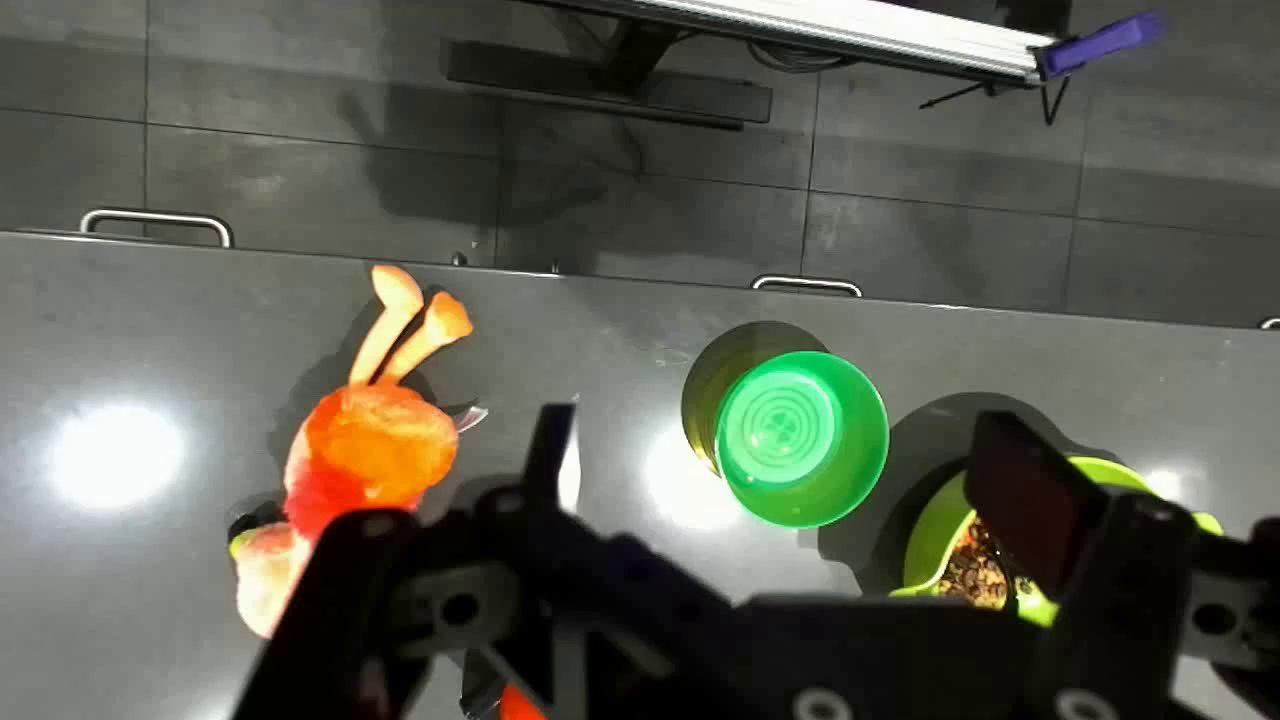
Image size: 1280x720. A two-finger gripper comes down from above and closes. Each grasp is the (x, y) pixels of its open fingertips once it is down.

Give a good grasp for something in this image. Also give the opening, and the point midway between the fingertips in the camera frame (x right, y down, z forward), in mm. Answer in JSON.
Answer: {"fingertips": [[799, 428], [831, 339]], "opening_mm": 65, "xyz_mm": [121, 16, 512]}

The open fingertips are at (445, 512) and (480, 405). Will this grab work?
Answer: No

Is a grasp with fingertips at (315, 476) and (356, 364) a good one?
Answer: No

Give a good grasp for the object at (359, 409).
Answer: [[380, 372], [389, 501]]

